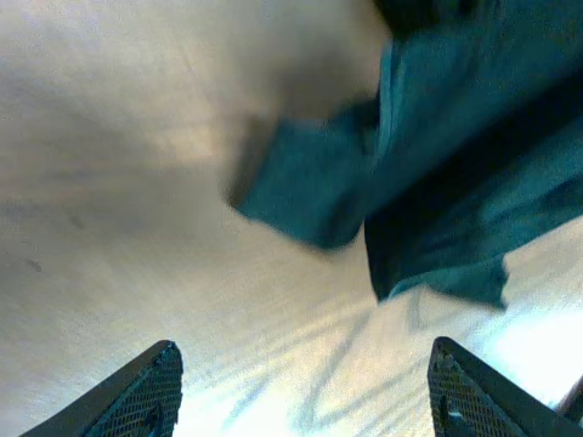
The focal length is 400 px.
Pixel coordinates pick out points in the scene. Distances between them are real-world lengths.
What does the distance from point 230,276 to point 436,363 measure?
0.787 ft

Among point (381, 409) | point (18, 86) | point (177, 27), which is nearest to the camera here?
point (18, 86)

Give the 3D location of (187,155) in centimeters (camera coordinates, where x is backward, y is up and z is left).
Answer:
(-33.2, 5.2, 8.7)

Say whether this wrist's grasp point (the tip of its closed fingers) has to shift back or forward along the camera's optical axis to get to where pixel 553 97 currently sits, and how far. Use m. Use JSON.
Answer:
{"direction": "forward", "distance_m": 0.103}

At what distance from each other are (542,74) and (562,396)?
1.321 feet

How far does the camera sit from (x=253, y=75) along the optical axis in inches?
15.19

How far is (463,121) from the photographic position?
22.7 cm

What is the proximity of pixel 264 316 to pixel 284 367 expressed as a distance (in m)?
0.04

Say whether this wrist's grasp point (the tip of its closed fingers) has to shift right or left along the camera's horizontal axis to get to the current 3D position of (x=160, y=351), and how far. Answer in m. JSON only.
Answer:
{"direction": "left", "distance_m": 0.028}

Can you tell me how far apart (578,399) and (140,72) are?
1.876 ft

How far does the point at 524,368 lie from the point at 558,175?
1.049 feet

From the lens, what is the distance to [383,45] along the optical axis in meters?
0.48

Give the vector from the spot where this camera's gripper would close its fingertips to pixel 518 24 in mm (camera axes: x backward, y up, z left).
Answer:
(-89, 126, -107)

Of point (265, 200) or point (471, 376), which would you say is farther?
point (265, 200)

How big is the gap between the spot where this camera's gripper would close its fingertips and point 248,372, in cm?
22.2

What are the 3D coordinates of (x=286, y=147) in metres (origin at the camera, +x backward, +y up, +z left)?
(-0.283, 0.051, 0.004)

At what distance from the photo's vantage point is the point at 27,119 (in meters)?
0.29

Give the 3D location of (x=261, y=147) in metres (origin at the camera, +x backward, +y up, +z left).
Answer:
(-0.364, 0.065, 0.027)

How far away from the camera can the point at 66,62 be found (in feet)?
1.02

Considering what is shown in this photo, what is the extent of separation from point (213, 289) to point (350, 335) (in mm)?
127

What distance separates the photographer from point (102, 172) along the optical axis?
298 mm

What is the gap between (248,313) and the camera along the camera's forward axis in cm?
31.2

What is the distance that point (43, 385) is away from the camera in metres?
0.24

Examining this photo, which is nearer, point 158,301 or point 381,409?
point 158,301

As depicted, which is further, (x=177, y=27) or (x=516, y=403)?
(x=177, y=27)

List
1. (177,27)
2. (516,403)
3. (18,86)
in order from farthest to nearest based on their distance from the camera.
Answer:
(177,27)
(18,86)
(516,403)

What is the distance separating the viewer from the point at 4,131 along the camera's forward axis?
27.8 centimetres
